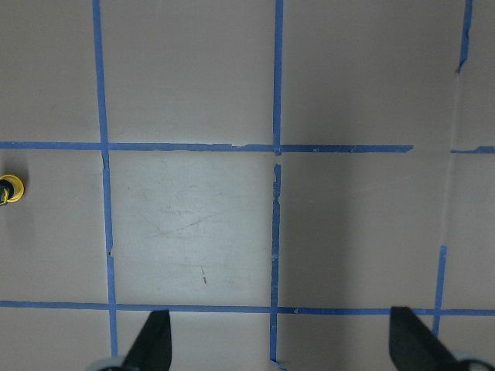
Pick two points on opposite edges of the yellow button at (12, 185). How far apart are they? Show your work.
True size ≈ 3.8 cm
Opposite edges: (12, 175), (12, 202)
Size in the image = 202 - 175 = 27 px
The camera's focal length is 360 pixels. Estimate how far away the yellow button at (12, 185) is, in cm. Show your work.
Depth = focal length * true size / size in the image = 360 * 3.8 / 27 = 50.7 cm
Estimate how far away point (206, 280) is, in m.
0.529
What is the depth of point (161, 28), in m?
0.474
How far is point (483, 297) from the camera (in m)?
0.526
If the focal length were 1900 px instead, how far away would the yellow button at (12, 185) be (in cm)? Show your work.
Depth = focal length * true size / size in the image = 1900 * 3.8 / 27 = 267.4 cm
